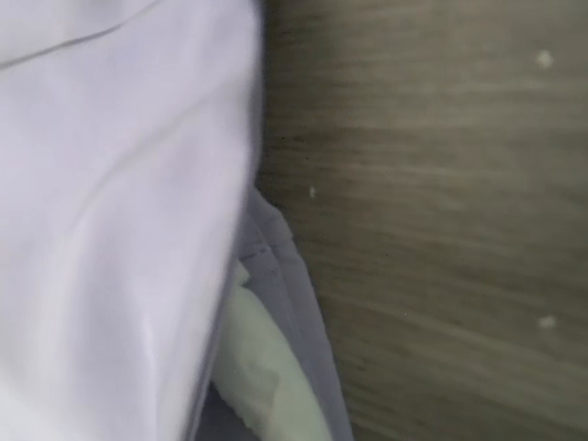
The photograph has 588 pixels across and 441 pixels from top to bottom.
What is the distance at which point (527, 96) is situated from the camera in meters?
0.10

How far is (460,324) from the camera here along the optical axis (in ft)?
0.35

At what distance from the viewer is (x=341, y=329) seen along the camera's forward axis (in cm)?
11.7

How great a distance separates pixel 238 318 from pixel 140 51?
0.07 meters

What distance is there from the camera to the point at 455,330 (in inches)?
4.19

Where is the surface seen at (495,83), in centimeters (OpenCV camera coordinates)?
(3.7, -2.5, 10.5)

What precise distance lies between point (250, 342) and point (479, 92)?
0.235 ft

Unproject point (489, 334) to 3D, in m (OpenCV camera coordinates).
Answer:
(0.038, 0.022, 0.104)

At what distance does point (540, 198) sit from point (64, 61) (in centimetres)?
10.8

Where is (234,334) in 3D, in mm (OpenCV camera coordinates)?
(-16, 28, 115)

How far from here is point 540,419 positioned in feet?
0.33

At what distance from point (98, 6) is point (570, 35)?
97mm

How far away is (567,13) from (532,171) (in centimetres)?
2.7

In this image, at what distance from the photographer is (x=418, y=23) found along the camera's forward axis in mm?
110

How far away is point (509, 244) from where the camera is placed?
4.05 inches

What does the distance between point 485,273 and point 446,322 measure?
0.01m

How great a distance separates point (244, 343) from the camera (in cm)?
11.5

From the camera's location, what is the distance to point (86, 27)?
0.10 meters
